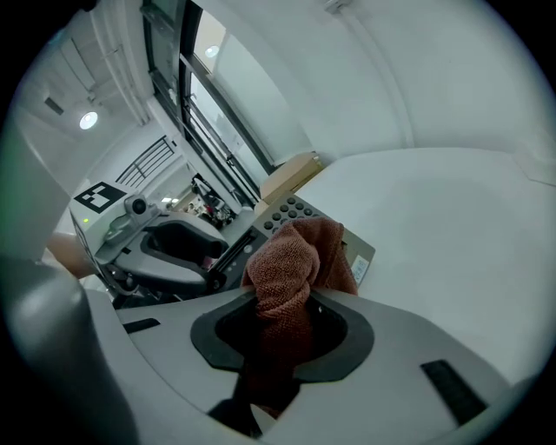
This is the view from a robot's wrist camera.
estimated depth of the fuzzy red-brown cloth at (292, 262)	8.3 cm.
estimated 3D distance, the surface at (255, 182) to the fuzzy red-brown cloth at (292, 262)	209.3 cm.
d(the surface at (367, 238), the surface at (219, 139))	227.4 cm.
the surface at (273, 286) ↔ the surface at (290, 166) distance	56.1 cm.
